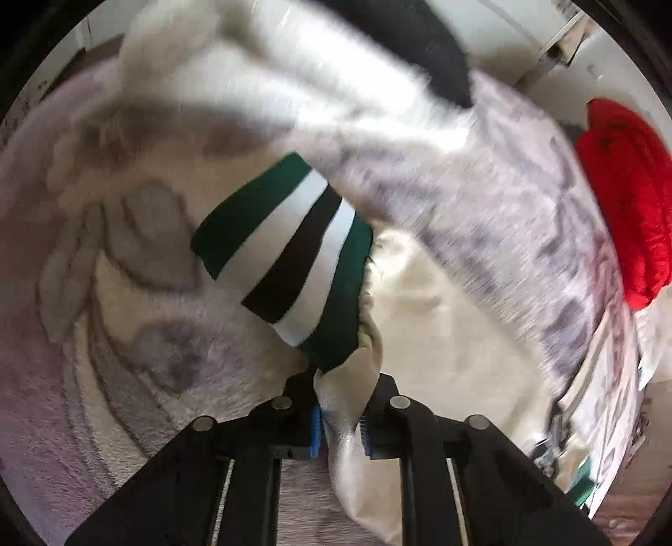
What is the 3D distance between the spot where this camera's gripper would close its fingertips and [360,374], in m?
0.046

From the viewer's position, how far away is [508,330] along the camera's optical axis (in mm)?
147

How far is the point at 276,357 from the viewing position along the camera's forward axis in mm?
102

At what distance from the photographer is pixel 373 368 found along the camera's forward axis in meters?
0.088

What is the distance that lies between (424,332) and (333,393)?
0.216 feet

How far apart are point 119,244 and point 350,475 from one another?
15.4 cm

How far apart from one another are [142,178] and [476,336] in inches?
8.34

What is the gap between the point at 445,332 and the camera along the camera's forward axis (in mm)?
130

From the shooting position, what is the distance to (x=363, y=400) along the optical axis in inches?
3.21

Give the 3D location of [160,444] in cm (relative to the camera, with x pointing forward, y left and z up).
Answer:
(7.6, 7.7, -7.1)

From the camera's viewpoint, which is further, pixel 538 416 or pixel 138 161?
pixel 538 416

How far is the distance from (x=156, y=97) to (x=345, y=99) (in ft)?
0.457

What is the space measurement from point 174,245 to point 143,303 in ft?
0.098

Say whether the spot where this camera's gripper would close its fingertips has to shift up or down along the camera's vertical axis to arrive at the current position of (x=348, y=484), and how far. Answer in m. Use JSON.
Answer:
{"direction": "down", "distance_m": 0.060}

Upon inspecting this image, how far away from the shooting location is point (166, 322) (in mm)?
91

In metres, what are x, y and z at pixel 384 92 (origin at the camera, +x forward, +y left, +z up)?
(0.157, -0.037, 0.147)

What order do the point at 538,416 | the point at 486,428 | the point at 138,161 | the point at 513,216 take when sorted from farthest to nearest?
1. the point at 513,216
2. the point at 538,416
3. the point at 138,161
4. the point at 486,428

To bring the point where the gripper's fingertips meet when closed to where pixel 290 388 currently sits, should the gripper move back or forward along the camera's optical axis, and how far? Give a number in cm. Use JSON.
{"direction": "back", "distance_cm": 4.5}

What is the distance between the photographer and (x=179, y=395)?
85mm

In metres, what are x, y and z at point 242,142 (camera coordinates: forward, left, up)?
(0.122, 0.053, 0.079)

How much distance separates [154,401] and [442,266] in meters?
0.162

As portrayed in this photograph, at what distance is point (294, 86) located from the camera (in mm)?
141

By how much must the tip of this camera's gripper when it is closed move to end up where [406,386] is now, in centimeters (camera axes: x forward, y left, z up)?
(-1.2, -3.5, -1.7)

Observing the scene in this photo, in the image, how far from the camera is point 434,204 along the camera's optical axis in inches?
5.97

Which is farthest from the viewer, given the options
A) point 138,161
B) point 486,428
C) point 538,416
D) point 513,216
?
point 513,216

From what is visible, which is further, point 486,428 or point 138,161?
point 138,161

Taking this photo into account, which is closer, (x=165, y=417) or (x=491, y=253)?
(x=165, y=417)
